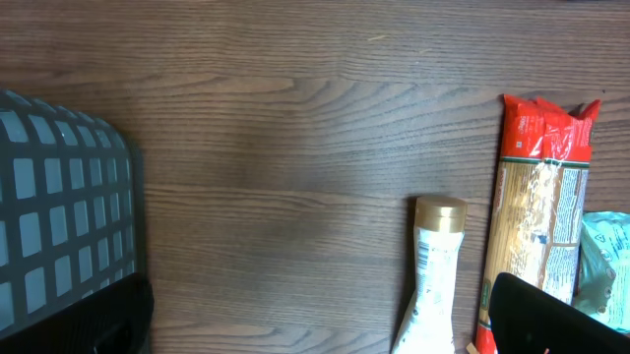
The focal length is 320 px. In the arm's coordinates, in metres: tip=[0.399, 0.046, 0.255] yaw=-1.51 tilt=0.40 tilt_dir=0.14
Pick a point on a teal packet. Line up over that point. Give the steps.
Teal packet: pixel (602, 298)
Spot straight below the gripper: (323, 193)
Error right in the image ≈ 0.286 m
Error up in the image ≈ -0.100 m
Image right, in the arm's axes = (cos(yaw), sin(yaw)) = (cos(-1.51), sin(-1.51)) = (0.061, -0.998)
Image up, in the arm's axes = (-sin(yaw), cos(yaw)) = (0.998, 0.061)
Move = error right * image right + error up * image up = 0.286 * (0.061, -0.998) + (-0.100) * (0.998, 0.061) = (-0.082, -0.292) m
Target = tip + move = (0.399, 0.046) + (-0.082, -0.292) = (0.317, -0.246) m
Distance to move = sqrt((-0.082)^2 + (-0.292)^2) = 0.303 m
Lined up before moving (within 0.02 m)? 0.303 >= 0.02, so no
